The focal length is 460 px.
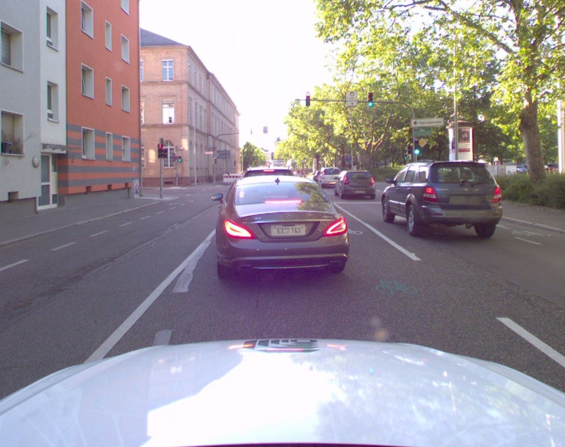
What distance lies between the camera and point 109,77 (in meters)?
22.0

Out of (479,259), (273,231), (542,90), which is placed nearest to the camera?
(273,231)

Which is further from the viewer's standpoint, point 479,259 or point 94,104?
point 94,104

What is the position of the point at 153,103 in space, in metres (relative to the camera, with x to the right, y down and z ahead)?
(-12.77, -11.64, 43.37)

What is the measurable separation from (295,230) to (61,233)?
8801 millimetres

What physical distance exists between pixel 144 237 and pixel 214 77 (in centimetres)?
4956

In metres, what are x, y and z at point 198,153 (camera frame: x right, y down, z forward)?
(-9.44, -7.67, 49.44)

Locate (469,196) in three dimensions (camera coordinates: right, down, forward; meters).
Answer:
(3.83, -0.58, 9.51)

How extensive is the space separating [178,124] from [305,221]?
40.3m

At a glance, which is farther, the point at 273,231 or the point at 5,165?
the point at 5,165

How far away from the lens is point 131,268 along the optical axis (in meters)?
7.47

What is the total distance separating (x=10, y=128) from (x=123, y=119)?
32.6ft

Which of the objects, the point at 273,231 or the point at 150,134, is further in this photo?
the point at 150,134

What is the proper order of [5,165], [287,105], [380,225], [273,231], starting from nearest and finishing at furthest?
[273,231] → [380,225] → [5,165] → [287,105]

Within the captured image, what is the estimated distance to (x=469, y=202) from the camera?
9530 millimetres

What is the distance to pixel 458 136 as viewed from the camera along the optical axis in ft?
91.0

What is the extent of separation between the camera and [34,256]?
28.9ft

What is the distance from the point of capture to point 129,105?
82.4ft

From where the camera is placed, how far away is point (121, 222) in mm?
14530

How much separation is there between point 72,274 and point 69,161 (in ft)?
40.7

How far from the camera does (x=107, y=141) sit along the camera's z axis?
22.6 m

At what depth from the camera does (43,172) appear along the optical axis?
55.2ft

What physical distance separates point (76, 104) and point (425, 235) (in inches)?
606
